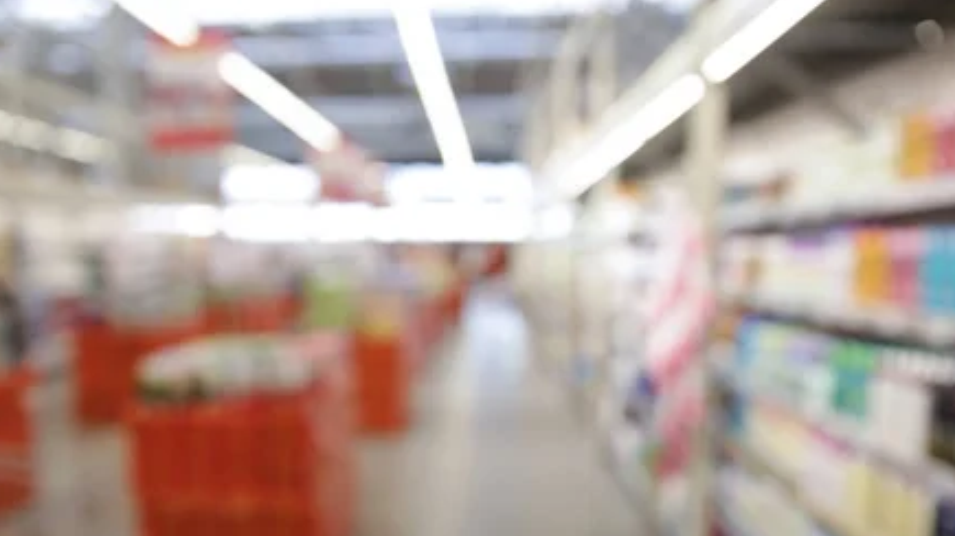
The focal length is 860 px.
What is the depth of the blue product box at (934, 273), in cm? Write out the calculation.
Edge pixels: (935, 227), (933, 309)
Actual size ≈ 24.4 cm
Apparent size = √((935 − 933)² + (309 − 227)²) = 82 px
Depth = focal length × actual size ÷ apparent size = 860 × 24.4 ÷ 82 = 255.9 cm
